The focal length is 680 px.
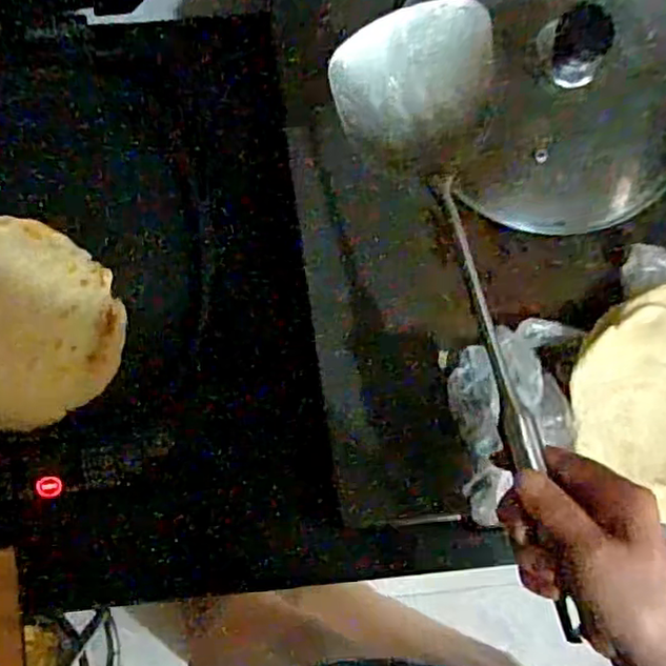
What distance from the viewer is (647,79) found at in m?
0.641

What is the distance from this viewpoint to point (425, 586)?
1.467m

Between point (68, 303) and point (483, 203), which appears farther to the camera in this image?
point (483, 203)

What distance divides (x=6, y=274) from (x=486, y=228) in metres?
0.388

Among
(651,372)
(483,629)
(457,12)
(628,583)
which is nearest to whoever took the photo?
(628,583)

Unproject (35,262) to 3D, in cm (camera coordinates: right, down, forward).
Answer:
(-23.6, -5.6, 52.8)

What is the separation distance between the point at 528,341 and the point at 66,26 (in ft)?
1.410

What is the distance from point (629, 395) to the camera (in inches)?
22.07

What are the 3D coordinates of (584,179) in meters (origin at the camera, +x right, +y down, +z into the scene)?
(0.200, -0.120, 0.627)

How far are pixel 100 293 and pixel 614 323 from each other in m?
0.400

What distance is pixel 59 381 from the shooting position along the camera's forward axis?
0.524 metres

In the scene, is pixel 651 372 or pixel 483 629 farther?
pixel 483 629

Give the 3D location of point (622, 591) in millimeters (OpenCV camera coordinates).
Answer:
(151, 138, 370)

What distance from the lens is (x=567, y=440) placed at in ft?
1.743

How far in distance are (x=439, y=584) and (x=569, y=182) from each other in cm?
106.1

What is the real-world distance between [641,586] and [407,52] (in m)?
0.329

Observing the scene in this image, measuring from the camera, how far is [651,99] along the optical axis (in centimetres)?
64.1

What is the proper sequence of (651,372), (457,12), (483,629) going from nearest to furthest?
(457,12), (651,372), (483,629)

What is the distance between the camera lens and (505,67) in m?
0.601

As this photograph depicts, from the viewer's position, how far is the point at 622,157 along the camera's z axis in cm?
63.6

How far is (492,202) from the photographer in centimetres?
60.5

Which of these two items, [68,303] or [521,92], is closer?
[68,303]

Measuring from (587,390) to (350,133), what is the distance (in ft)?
0.867
